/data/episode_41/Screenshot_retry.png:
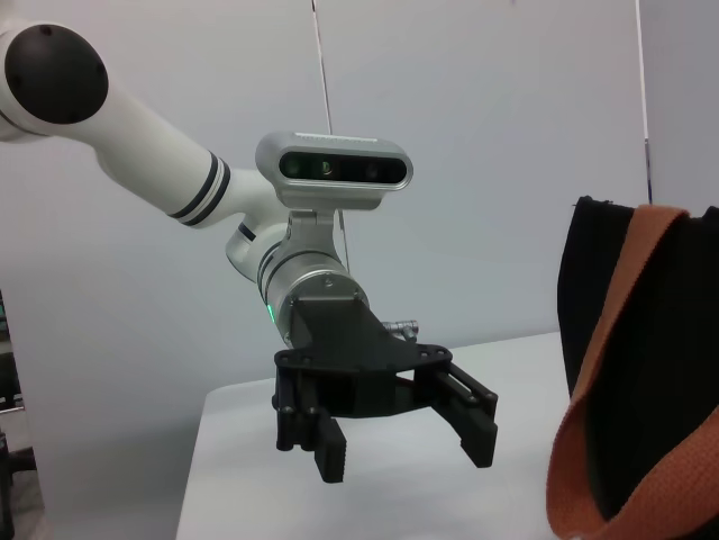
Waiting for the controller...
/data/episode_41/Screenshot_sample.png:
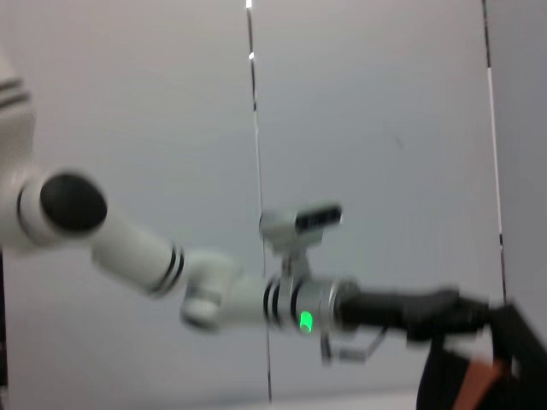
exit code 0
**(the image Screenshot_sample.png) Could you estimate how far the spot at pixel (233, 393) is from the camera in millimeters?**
874

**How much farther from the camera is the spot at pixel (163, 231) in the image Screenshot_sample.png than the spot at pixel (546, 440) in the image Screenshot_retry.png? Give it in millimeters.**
220

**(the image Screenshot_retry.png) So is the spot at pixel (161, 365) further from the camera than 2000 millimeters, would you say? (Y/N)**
N

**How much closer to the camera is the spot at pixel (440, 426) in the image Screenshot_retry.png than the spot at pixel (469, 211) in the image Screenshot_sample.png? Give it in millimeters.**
246

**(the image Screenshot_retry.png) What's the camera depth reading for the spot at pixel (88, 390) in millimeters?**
842

